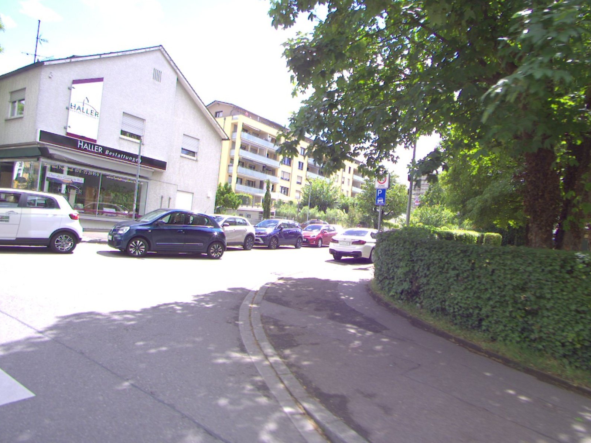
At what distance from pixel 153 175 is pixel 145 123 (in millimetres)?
2600

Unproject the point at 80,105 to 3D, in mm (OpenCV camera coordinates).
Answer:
(-9527, -4958, 16912)

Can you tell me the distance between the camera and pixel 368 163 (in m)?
8.63

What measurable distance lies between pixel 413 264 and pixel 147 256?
343 inches

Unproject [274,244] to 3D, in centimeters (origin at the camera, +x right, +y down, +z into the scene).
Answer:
(-105, 117, 1911)

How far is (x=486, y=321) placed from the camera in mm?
4945

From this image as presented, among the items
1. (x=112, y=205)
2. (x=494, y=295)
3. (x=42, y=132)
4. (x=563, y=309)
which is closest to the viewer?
(x=563, y=309)

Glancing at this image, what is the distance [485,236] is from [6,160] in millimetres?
26634

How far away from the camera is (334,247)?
1545 cm

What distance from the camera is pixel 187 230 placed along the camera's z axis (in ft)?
39.4

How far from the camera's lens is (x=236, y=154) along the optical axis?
196ft

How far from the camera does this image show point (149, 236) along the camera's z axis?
37.0 feet

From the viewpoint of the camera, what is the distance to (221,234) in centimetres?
1275

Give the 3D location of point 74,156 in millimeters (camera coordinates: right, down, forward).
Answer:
(-9782, -2752, 16834)

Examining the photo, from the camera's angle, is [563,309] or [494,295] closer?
[563,309]

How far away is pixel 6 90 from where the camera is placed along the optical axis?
17812 millimetres

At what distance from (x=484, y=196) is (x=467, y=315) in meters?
9.37

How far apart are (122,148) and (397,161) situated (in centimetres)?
1420

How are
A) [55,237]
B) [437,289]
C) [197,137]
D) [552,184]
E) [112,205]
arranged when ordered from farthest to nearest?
[197,137] > [112,205] > [55,237] > [552,184] > [437,289]

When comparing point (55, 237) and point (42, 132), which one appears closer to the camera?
point (55, 237)

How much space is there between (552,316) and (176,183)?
2034cm

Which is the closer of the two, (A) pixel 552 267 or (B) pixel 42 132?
(A) pixel 552 267

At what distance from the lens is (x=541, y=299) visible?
4.36 m
